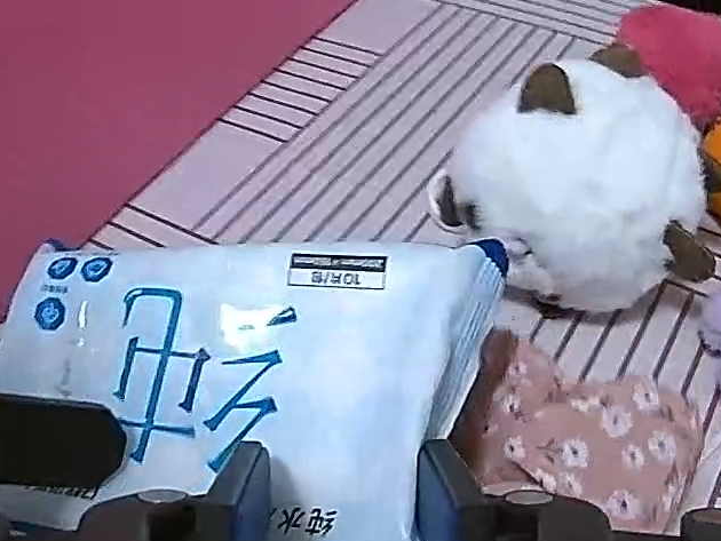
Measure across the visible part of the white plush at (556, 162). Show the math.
Real span ≈ 7.1 cm
Opposite edges: (497, 98), (664, 277)
Span in the image = √((664 - 497)² + (277 - 98)²) = 245 px
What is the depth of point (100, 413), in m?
0.16
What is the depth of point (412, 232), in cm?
29.5
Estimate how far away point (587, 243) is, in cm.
22.6
